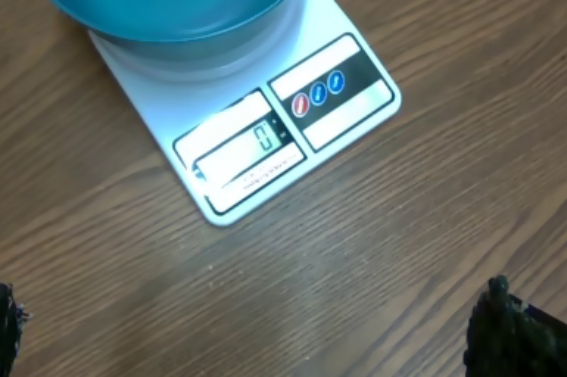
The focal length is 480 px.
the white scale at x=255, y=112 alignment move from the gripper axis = right: 0.2 centimetres, then down: 4.6 centimetres
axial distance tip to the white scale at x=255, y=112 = 21.4 centimetres
